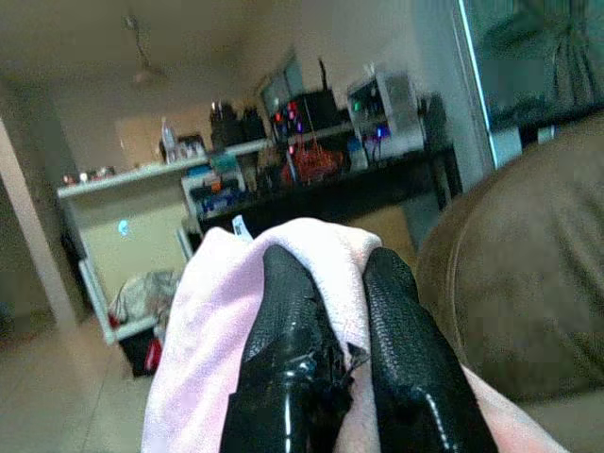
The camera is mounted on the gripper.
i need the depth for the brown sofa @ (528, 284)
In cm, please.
Roughly 49.6 cm.
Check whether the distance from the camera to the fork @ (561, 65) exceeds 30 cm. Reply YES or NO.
No fork in this image.
